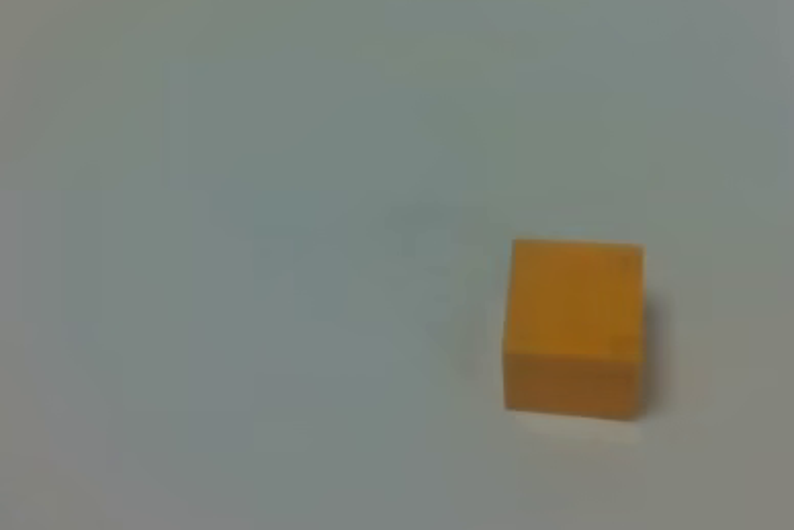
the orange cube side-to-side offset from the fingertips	53mm right
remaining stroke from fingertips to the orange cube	219mm
